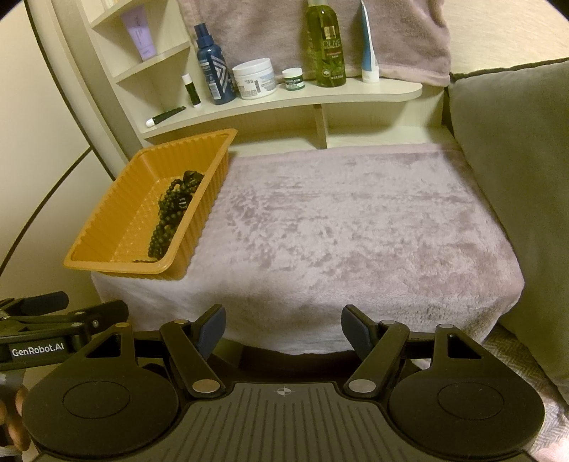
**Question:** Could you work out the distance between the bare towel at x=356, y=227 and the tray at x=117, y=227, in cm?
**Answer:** About 36.8 cm

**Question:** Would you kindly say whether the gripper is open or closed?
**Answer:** It is open.

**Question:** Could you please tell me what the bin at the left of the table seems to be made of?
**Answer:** It seems to be made of plastic.

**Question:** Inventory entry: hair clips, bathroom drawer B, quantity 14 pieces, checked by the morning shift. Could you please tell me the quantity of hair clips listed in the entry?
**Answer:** 14 pieces

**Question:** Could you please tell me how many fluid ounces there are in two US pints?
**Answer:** There are 32 US fluid ounces in two US pints.

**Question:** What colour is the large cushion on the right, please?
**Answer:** Grey

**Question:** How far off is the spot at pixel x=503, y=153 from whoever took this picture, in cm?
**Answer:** About 23.1 cm

